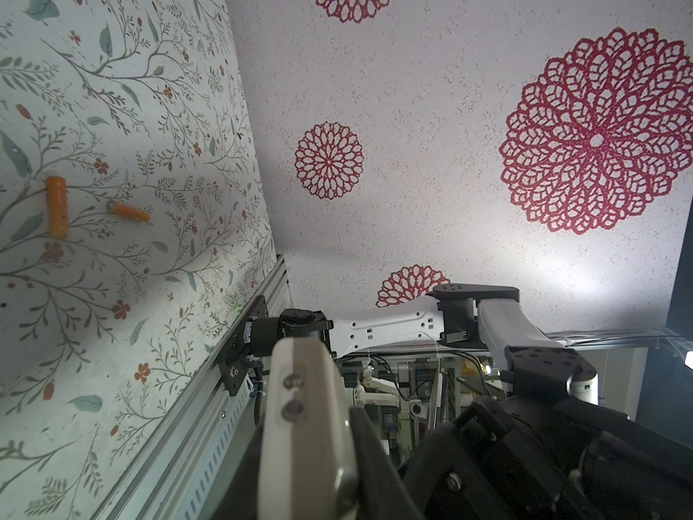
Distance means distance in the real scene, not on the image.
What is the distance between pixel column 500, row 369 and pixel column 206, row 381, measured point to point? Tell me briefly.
Just about 13.8 inches.
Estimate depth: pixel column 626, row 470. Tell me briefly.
7.4 inches.
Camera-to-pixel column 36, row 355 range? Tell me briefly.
Roughly 6.9 inches.
